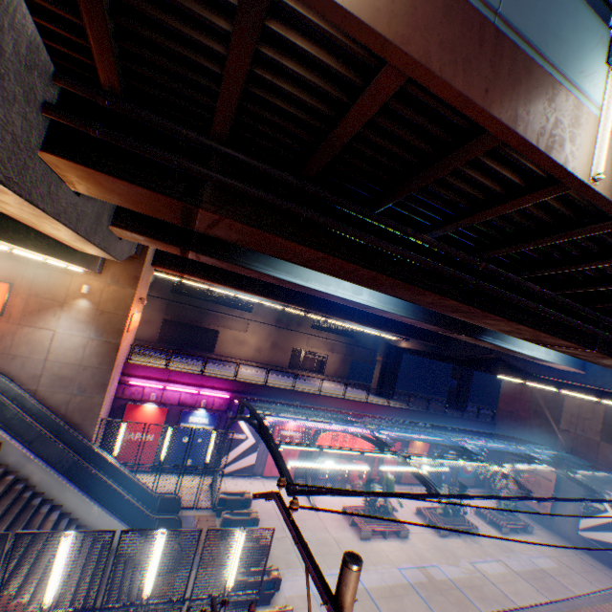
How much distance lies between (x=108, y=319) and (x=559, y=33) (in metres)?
19.3

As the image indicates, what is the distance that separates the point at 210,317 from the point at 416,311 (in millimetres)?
33604

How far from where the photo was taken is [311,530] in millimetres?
19312

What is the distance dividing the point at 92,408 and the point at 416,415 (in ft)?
88.0

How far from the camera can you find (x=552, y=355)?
1895 centimetres

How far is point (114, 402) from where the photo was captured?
20359 mm

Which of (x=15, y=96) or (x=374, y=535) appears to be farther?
(x=374, y=535)

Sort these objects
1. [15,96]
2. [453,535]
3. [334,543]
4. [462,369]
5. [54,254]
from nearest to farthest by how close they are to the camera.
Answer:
[15,96], [54,254], [334,543], [453,535], [462,369]

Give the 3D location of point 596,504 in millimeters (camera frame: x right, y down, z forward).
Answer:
(23622, 16150, 24906)

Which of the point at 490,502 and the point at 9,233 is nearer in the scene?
the point at 9,233

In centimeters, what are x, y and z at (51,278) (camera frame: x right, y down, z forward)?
(-1294, -138, 1554)

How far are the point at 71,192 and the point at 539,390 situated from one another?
130ft

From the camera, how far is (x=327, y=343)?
49.8m

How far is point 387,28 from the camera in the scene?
131 inches

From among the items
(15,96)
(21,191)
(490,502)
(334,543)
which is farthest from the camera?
(490,502)

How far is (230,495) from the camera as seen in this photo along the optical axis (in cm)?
1891

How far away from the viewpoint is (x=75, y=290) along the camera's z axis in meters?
15.9

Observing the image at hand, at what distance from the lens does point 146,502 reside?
666 inches

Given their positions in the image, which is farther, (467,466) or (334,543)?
(467,466)

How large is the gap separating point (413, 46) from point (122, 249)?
12.6 metres

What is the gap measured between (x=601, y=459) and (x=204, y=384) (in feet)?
110

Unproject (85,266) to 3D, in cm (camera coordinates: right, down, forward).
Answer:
(-961, -173, 1334)

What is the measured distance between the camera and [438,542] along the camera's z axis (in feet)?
70.1
